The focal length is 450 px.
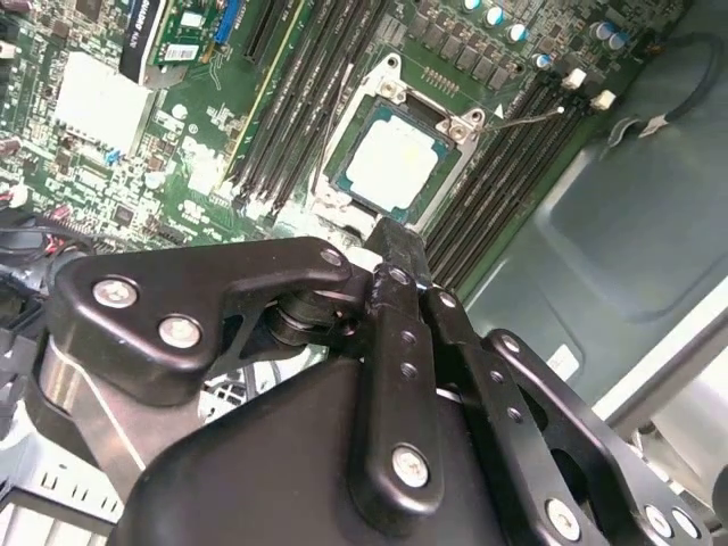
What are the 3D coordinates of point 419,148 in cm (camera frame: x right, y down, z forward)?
(3.3, -7.0, 26.1)

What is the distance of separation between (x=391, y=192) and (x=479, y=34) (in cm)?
9.7

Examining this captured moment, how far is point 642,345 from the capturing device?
0.518ft

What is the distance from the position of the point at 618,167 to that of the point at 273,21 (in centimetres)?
19.8

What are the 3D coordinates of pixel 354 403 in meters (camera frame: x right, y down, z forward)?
(-0.001, 0.024, 0.080)

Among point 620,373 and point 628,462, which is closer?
point 628,462

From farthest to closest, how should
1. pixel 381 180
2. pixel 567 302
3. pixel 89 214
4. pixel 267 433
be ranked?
1. pixel 89 214
2. pixel 381 180
3. pixel 567 302
4. pixel 267 433

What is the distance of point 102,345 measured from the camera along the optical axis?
0.216ft

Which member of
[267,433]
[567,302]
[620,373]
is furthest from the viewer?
[567,302]

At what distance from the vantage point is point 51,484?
278 mm

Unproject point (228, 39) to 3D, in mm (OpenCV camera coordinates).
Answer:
(-74, -126, 245)

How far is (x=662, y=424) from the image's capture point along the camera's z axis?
0.320 metres

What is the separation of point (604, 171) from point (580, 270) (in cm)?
6.5

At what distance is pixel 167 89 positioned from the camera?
25.7 cm

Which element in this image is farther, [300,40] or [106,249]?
[106,249]

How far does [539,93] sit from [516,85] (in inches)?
0.52

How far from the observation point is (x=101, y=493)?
11.06 inches

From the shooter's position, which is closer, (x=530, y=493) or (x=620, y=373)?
(x=530, y=493)

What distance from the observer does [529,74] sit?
24.9cm

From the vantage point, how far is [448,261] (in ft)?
0.968

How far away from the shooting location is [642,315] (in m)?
0.169

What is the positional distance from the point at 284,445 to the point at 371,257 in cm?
8.7

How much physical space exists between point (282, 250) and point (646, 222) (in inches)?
6.60
